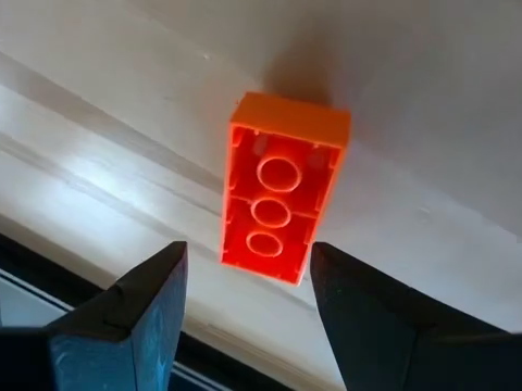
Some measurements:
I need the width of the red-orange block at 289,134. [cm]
2.9
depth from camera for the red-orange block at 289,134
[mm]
88
